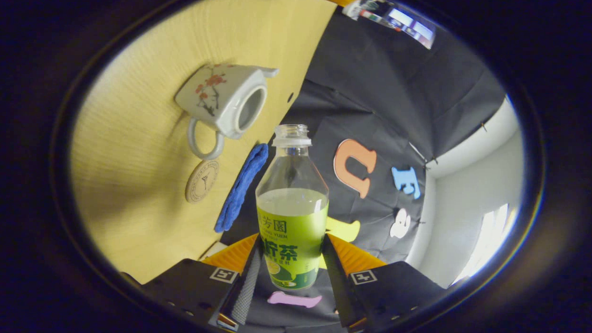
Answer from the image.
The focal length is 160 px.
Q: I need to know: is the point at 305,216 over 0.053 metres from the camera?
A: Yes
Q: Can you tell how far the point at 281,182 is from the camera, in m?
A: 0.111 metres
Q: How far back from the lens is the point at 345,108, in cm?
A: 99.2 centimetres
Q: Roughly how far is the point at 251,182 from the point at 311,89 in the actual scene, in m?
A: 0.811 metres
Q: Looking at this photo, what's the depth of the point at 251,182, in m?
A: 0.663 metres
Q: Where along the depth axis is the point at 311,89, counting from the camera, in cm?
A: 94.7 centimetres
